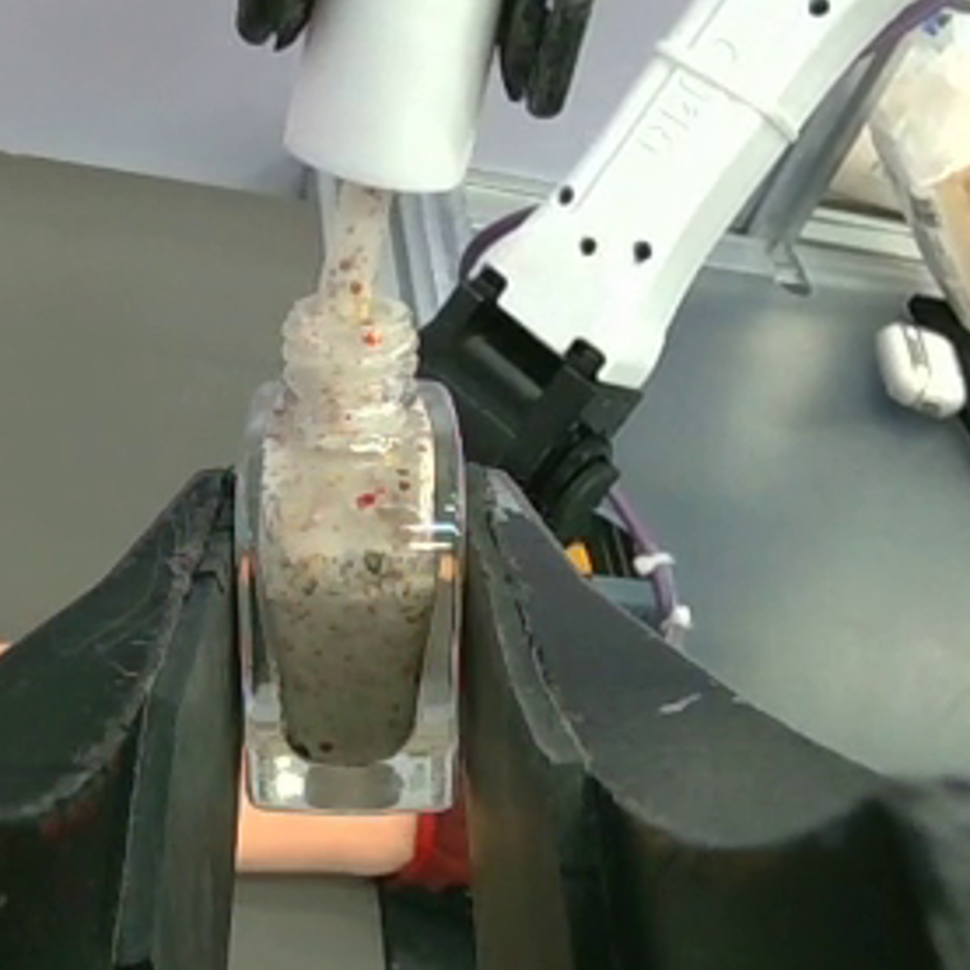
[request] If someone viewed this photo upside down, would the white cap located at (x=400, y=47) look lower than the bottle located at (x=351, y=474) to them?
[1] yes
[2] no
[reply] [1] yes
[request] Using screen coordinates where y increases downward, is the dy needed to move a cursor from the bottle located at (x=351, y=474) to the white cap located at (x=400, y=47) negative or positive?
[1] positive
[2] negative
[reply] [2] negative
